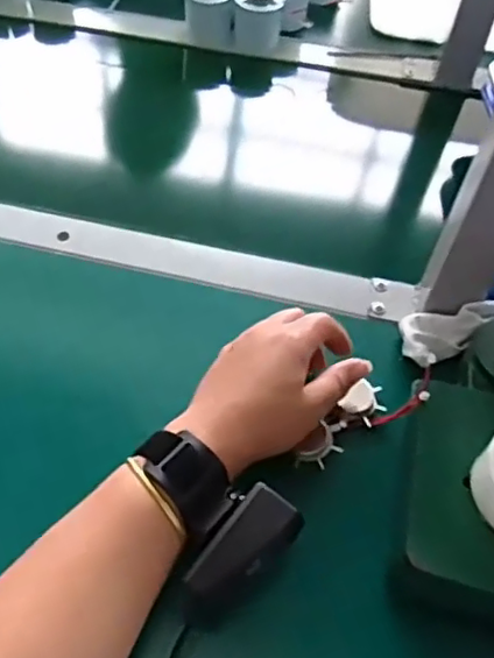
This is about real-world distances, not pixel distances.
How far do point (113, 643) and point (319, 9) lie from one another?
2.393 feet

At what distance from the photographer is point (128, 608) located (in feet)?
1.17

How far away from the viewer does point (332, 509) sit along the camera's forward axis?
1.536 feet

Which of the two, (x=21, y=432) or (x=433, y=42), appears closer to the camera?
(x=21, y=432)

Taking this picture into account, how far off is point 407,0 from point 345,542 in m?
0.61

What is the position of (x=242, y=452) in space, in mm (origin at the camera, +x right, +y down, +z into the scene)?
(-3, 70, 391)

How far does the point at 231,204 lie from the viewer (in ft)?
4.92

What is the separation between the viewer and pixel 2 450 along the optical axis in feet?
1.82

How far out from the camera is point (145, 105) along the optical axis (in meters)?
1.33

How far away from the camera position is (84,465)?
1.947ft

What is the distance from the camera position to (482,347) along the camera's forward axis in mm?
484

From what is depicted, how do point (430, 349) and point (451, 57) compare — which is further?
point (451, 57)

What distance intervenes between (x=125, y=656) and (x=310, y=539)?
0.15m

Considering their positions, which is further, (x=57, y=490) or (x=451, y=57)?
(x=451, y=57)

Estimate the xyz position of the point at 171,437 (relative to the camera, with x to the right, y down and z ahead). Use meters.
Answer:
(-0.043, 0.061, 0.385)

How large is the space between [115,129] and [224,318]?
93.2 centimetres

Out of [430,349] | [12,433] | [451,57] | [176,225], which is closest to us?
[430,349]

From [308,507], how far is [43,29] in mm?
714

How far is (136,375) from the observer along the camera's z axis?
620 mm

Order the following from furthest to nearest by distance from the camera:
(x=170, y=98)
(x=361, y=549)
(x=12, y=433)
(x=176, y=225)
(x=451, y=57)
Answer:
(x=176, y=225), (x=170, y=98), (x=451, y=57), (x=12, y=433), (x=361, y=549)

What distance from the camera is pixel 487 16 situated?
0.67m

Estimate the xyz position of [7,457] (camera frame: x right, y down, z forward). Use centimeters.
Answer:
(-20.0, 10.7, 55.7)

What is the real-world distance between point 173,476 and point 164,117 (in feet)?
3.63
